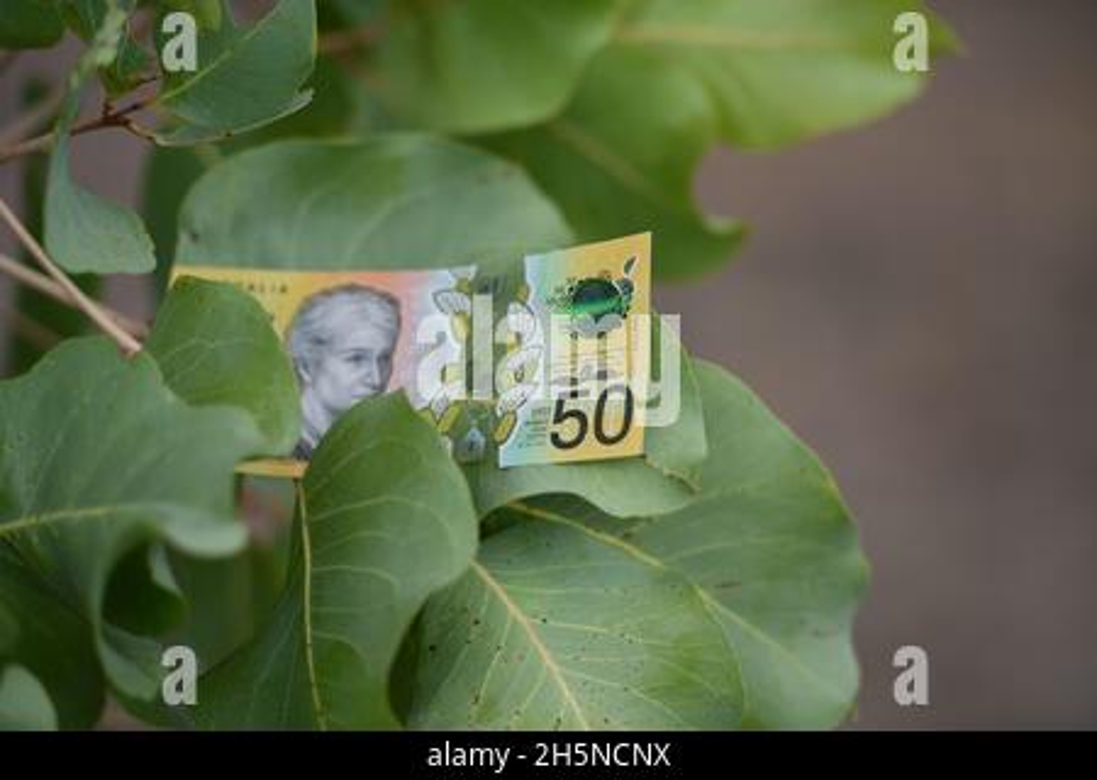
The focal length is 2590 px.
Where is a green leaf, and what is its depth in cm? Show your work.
Position in the image: (418, 232)
Endpoints: (257, 149), (691, 491)
Apparent size = sqrt((691 - 257)^2 + (491 - 149)^2) = 553 px
Real size ≈ 18.4 cm
Distance from the camera = focal length * real size / apparent size = 2590 * 18.4 / 553 = 86.2 cm
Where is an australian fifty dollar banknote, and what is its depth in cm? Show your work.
Position in the image: (471, 352)
Endpoints: (174, 274), (647, 361)
Apparent size = sqrt((647 - 174)^2 + (361 - 274)^2) = 481 px
Real size ≈ 13.9 cm
Distance from the camera = focal length * real size / apparent size = 2590 * 13.9 / 481 = 74.8 cm
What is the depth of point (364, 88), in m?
1.013
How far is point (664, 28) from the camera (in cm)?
102.4
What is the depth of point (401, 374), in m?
0.768
